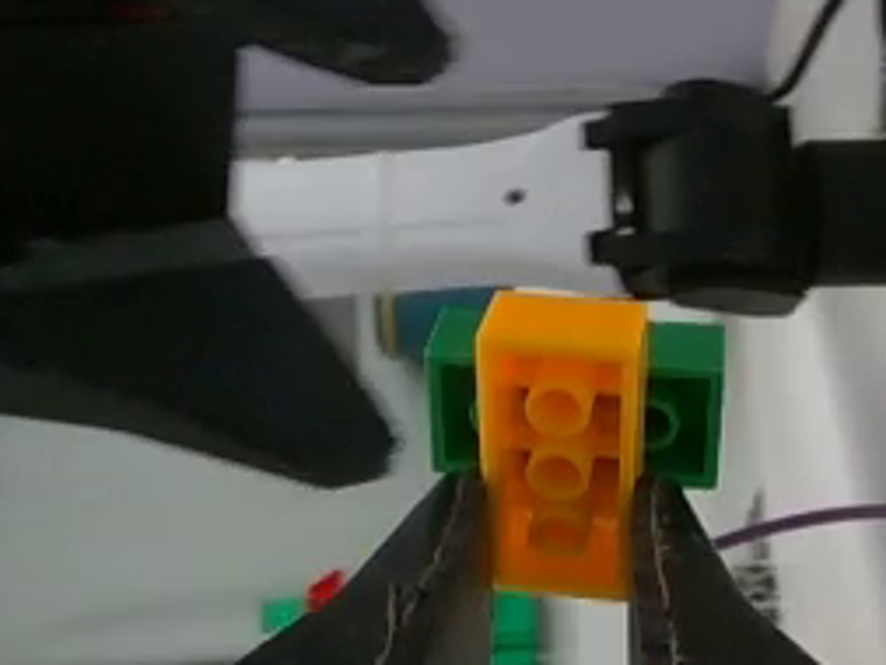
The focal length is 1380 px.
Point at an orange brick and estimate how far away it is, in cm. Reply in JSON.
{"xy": [558, 358], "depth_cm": 13.6}
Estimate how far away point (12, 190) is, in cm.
23.6
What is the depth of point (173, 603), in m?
2.987
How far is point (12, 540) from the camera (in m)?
3.054
